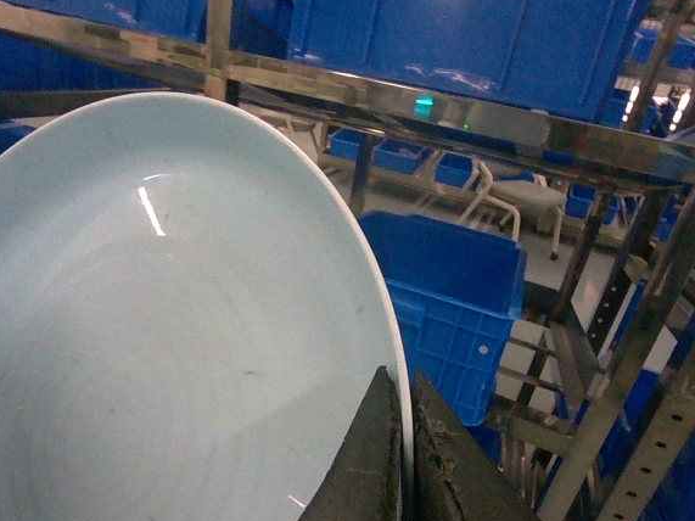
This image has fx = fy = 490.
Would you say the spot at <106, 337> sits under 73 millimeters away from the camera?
Nope

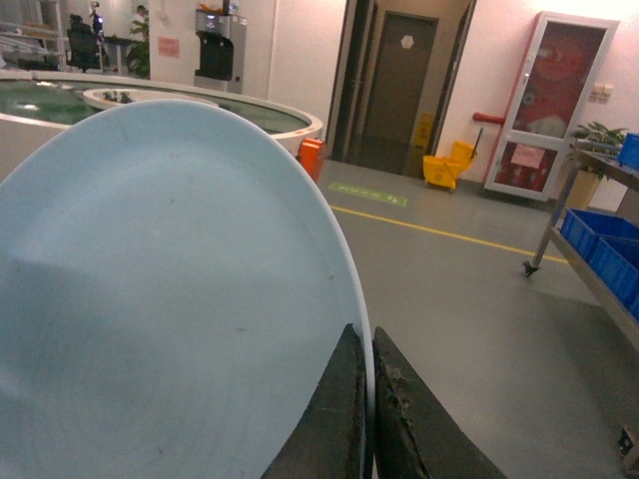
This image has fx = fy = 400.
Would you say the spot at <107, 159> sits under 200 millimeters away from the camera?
Yep

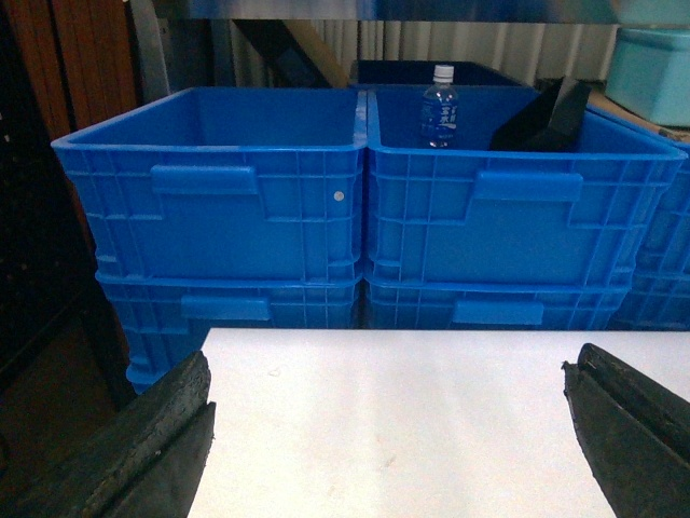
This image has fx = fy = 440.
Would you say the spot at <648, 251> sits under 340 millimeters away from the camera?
Nope

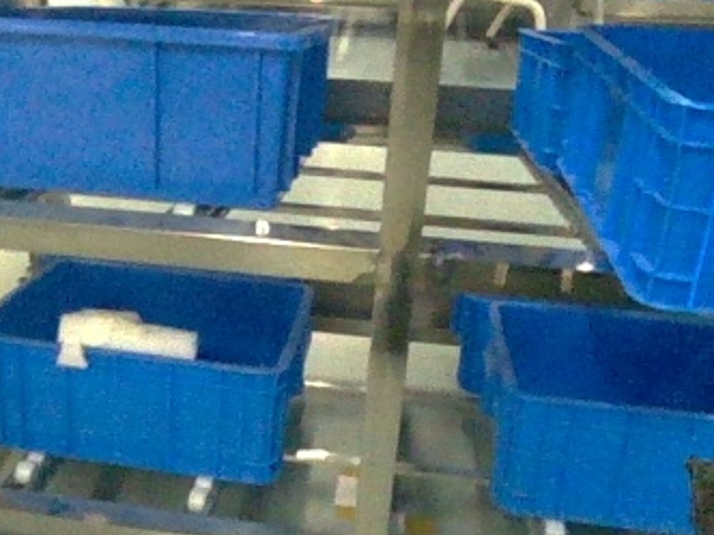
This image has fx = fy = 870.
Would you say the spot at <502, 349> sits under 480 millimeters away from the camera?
Nope

